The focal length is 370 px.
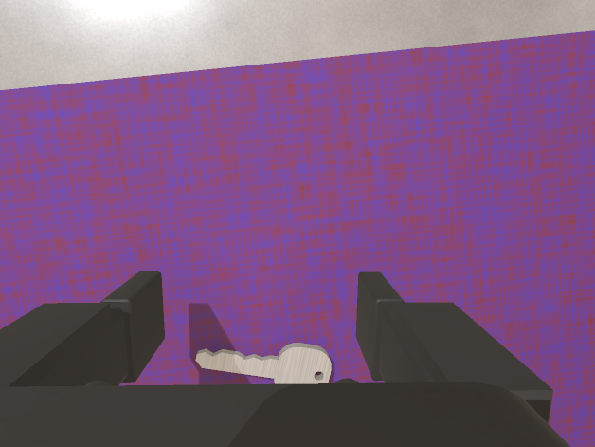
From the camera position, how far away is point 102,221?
0.463ft

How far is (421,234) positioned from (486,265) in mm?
32

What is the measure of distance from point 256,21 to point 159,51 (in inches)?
1.44

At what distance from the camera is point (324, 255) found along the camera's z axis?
14.8 centimetres

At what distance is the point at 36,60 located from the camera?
0.13m

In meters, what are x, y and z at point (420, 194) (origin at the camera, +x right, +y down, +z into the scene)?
(0.049, -0.012, 0.147)

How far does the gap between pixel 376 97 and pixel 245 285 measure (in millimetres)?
89

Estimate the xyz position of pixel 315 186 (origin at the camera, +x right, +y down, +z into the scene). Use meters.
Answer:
(0.007, -0.014, 0.144)

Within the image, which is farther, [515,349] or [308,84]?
[515,349]

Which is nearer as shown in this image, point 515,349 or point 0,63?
point 0,63

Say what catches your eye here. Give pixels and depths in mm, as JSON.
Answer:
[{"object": "key", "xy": [276, 367], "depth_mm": 151}]

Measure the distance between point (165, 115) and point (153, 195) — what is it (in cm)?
3.0

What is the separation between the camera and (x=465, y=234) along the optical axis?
0.494 feet

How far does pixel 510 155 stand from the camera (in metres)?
0.15

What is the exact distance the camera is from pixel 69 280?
0.472 feet

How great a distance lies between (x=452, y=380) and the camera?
0.06 meters

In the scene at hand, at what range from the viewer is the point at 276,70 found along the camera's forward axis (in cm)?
13.6
